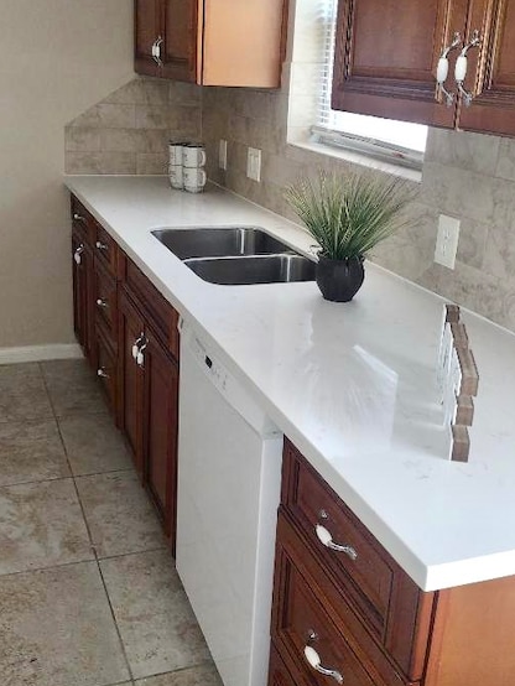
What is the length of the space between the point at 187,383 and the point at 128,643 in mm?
709

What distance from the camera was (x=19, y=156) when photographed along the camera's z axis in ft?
11.5

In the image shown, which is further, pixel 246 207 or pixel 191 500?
pixel 246 207

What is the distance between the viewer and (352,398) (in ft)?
4.61

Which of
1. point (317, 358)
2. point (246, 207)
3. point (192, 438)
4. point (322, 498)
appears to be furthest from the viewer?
point (246, 207)

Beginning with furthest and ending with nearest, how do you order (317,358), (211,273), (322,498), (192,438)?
(211,273), (192,438), (317,358), (322,498)

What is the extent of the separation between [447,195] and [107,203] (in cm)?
148

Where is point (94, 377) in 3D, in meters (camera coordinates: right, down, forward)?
(-0.74, 0.15, 3.59)

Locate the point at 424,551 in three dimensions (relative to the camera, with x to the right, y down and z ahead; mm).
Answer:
(203, 255, 981)

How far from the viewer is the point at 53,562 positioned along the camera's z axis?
7.75 feet

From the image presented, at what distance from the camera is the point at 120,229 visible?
101 inches

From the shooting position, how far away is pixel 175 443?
214cm

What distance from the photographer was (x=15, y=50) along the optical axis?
335cm

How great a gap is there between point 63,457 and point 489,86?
218 cm

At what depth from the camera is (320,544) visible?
1.30 m

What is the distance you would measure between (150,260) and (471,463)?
4.13 ft

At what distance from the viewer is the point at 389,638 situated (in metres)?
1.10

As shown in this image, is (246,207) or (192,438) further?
(246,207)

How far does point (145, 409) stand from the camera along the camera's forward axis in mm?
2453

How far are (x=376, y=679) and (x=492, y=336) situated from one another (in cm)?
87

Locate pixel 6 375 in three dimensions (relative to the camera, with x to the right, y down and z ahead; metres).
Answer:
(-1.16, 0.15, 3.66)

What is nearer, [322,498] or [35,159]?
[322,498]

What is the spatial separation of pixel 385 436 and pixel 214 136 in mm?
2570
